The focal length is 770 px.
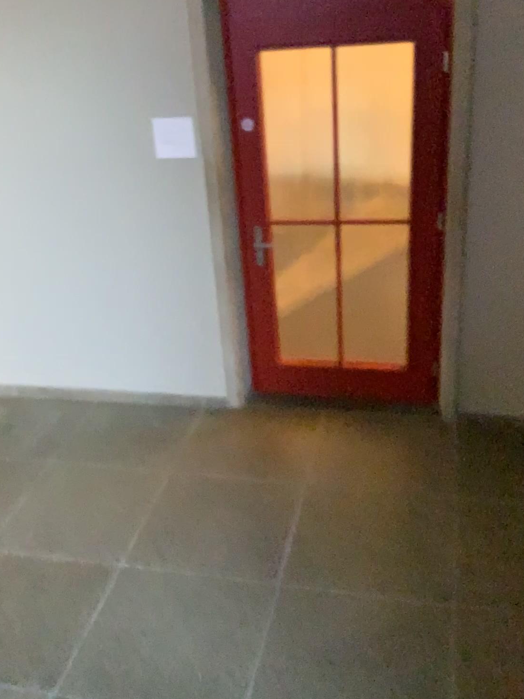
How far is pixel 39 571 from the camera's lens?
11.6ft

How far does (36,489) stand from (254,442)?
3.91 feet

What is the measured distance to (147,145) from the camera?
394cm

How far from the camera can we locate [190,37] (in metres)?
3.66

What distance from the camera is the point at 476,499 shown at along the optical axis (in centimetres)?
376

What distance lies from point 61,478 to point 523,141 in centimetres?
287

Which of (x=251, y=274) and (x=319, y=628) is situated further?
(x=251, y=274)

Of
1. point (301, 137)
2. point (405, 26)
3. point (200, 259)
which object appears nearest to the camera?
point (405, 26)

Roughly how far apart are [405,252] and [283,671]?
2146 mm

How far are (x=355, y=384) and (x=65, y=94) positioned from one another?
7.38ft

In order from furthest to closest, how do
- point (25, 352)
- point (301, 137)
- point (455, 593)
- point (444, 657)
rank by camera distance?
1. point (25, 352)
2. point (301, 137)
3. point (455, 593)
4. point (444, 657)

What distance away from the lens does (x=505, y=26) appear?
3325 millimetres

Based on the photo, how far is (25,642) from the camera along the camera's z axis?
10.3 ft

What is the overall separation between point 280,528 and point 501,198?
1.88 meters

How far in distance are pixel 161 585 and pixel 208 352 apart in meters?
1.48

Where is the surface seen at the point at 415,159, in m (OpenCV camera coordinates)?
(0.77, -0.94, 3.83)

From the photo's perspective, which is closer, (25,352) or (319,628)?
(319,628)

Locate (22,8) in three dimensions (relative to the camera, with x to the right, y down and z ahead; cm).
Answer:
(-119, -169, 375)

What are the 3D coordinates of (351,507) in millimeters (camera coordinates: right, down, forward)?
(432, 758, 3772)

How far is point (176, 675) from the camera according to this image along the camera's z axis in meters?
2.98

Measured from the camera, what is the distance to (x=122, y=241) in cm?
425

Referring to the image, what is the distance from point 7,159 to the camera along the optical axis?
13.7 ft
